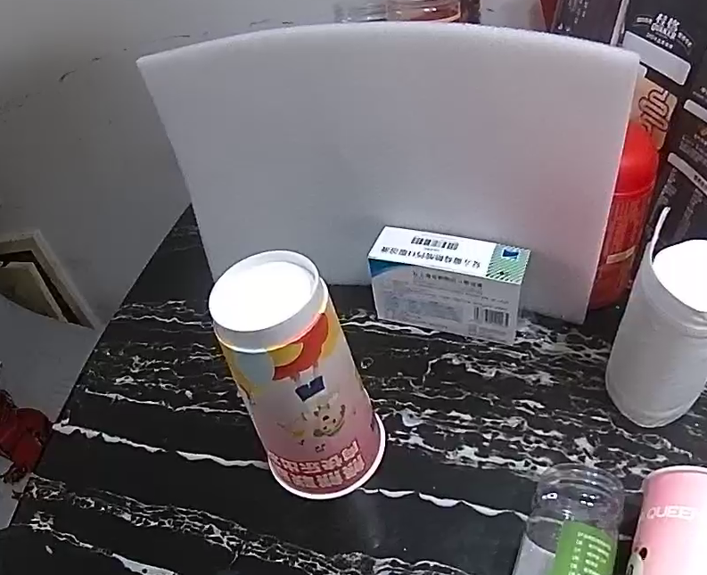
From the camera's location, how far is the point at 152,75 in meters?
0.389

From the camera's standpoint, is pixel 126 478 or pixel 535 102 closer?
pixel 535 102

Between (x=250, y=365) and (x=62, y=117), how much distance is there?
675 millimetres

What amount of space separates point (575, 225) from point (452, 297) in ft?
0.364

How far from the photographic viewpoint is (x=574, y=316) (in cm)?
43.8

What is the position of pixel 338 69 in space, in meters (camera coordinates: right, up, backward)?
(-0.014, 0.150, -0.352)

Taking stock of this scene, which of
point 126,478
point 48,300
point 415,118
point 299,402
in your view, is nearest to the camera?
point 299,402

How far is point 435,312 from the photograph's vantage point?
0.444 metres

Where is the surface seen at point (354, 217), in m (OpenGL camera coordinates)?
(0.000, 0.059, -0.455)

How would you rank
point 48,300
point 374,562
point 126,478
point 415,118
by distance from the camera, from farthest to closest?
point 48,300, point 126,478, point 415,118, point 374,562

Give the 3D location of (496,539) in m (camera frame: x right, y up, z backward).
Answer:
(0.093, -0.163, -0.322)

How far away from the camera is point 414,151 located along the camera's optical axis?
38.7 cm

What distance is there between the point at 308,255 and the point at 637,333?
0.946 ft

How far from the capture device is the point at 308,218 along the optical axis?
0.469 metres

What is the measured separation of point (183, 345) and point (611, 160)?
39.2 centimetres

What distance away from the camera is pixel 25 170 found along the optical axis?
826 millimetres

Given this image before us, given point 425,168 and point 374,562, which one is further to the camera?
point 425,168

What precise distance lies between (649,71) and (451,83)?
0.632 feet

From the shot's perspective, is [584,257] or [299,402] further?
[584,257]

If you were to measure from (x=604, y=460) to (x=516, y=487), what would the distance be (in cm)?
7.0

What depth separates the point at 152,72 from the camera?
0.387 m

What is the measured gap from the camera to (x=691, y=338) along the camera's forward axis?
290 millimetres

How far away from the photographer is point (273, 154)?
0.427 m
